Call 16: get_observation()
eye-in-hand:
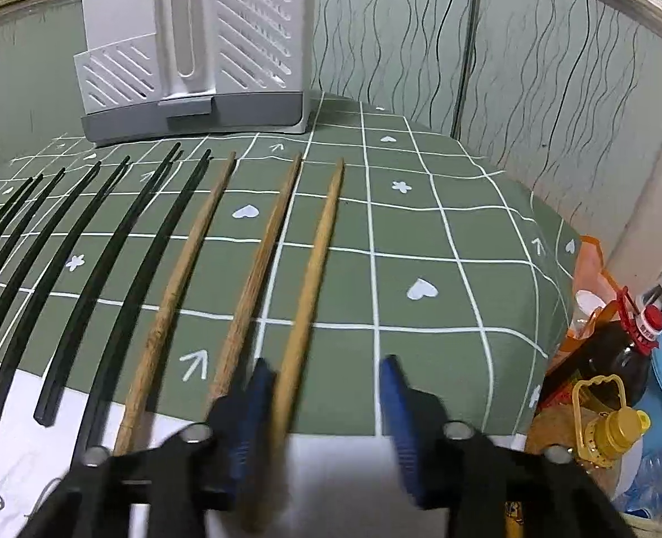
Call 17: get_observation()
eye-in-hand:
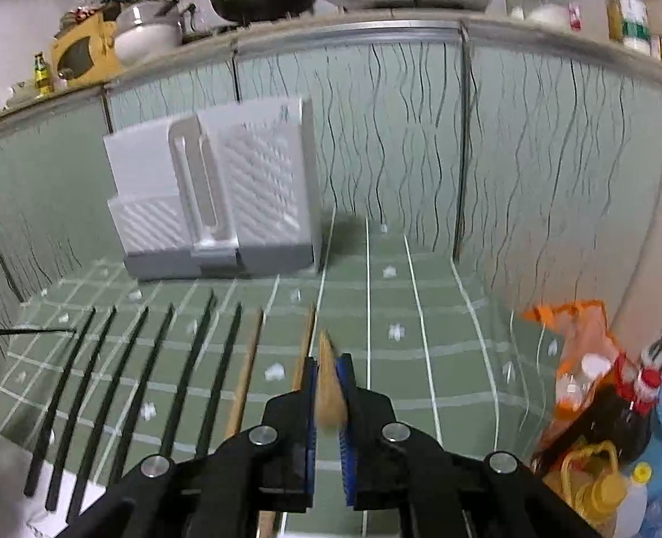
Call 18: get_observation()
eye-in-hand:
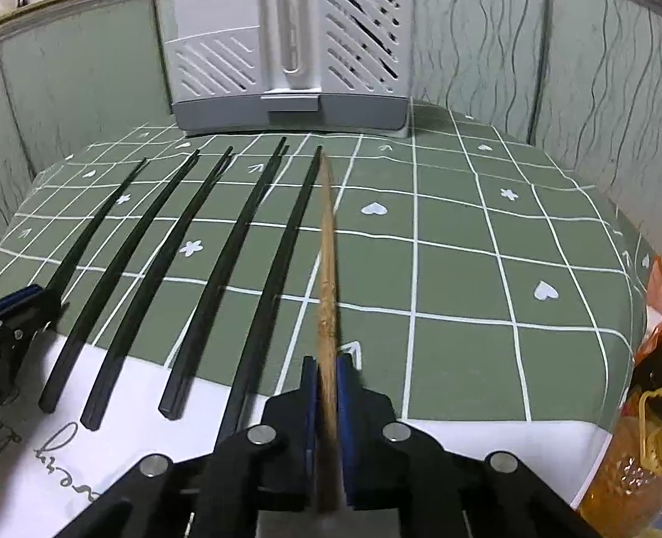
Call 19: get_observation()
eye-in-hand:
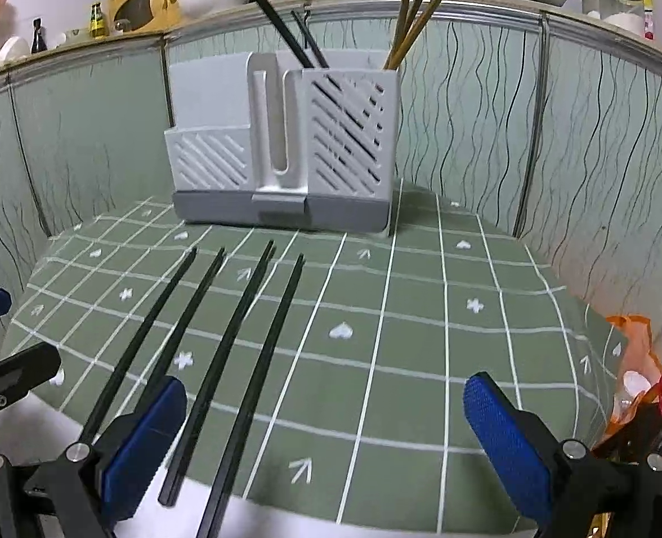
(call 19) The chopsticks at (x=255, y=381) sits 196 mm from the camera.
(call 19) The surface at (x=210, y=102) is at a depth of 309 mm.
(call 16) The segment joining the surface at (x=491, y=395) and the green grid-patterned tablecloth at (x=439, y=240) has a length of 96 mm.
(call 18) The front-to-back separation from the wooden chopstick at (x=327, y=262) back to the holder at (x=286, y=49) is 98 mm.
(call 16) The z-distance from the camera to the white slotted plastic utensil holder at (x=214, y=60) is 251 mm.
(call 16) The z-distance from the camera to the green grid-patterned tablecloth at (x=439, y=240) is 192 mm.
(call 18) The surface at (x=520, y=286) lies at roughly 158 mm from the camera.
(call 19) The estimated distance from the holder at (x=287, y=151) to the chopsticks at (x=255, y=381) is 211 mm.
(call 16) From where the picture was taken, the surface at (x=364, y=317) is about 148 mm away.
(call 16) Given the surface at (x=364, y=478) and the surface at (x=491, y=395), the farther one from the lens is the surface at (x=491, y=395).
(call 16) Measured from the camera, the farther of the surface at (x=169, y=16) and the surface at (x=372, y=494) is the surface at (x=169, y=16).
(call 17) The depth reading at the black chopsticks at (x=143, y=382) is 250 mm.
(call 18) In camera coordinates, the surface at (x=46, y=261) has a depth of 183 mm.
